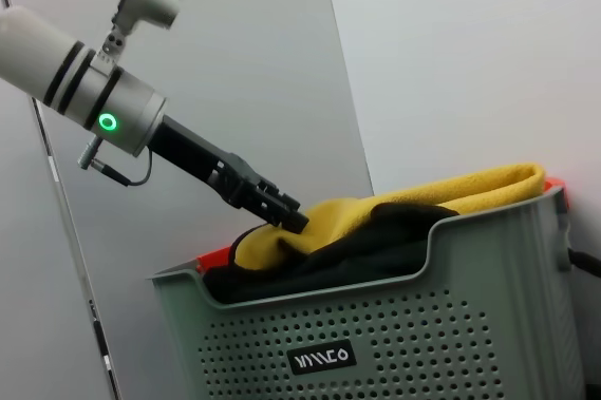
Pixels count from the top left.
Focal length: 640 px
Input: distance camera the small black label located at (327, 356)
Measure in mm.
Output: 506 millimetres
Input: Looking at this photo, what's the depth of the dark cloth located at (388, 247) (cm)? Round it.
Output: 50 centimetres
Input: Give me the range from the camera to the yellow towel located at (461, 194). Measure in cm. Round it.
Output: 56 centimetres
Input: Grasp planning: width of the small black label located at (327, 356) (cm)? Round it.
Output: 2 centimetres
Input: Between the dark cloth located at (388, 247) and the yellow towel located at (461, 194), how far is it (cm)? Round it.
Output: 10 centimetres
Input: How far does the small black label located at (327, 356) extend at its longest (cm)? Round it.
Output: 5 centimetres
